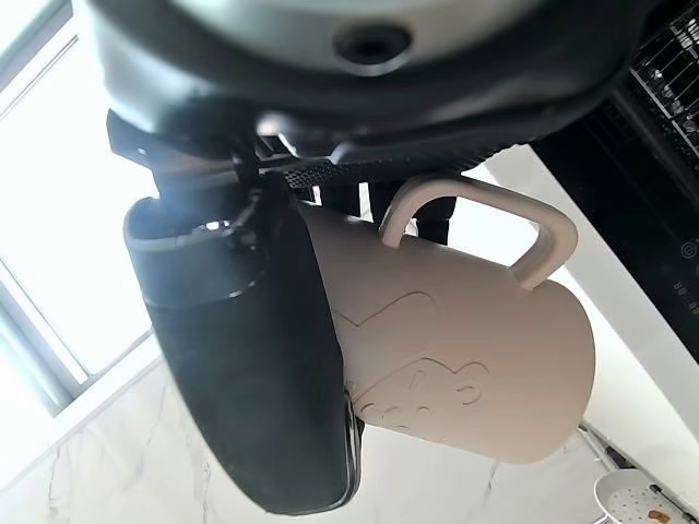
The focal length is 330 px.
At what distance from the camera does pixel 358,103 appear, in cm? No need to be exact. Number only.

4

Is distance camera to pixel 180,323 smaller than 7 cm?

yes

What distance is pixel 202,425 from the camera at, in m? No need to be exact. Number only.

0.06

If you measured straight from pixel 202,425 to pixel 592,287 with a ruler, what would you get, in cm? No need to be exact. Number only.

30

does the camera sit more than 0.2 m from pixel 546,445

no

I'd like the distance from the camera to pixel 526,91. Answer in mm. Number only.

45

